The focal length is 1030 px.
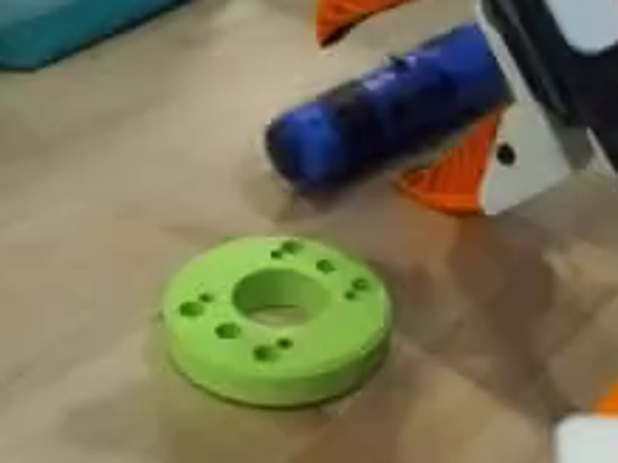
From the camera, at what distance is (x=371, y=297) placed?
416mm

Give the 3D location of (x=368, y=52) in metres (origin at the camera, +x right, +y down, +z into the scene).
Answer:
(0.038, -0.112, 0.655)

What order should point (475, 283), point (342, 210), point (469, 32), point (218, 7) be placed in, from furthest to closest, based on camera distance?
point (218, 7), point (469, 32), point (342, 210), point (475, 283)

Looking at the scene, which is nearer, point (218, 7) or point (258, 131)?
point (258, 131)

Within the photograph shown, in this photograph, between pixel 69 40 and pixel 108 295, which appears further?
pixel 69 40

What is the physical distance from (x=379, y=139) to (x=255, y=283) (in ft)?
0.410

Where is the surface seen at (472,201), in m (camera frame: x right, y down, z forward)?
(0.079, -0.015, 0.493)

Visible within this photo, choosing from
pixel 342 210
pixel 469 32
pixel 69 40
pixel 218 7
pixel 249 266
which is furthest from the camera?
pixel 218 7

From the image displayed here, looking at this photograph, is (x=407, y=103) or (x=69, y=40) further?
(x=69, y=40)

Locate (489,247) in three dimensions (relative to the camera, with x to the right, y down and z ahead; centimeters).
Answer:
(8.6, 0.7, 48.7)

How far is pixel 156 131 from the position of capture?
0.560 meters

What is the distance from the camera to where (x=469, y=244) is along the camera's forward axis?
0.489 metres

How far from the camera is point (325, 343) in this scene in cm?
39.3

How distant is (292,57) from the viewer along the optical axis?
64.0 cm

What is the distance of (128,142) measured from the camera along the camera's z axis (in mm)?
547

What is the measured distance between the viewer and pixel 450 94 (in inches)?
21.45

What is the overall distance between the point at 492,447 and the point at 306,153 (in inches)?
7.17

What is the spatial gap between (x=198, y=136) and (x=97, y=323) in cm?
15.4

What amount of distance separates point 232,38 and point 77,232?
0.218m

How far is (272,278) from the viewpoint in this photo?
17.04 inches

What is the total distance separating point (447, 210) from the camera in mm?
507

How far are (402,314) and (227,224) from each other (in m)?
0.099

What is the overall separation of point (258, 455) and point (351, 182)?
0.629ft
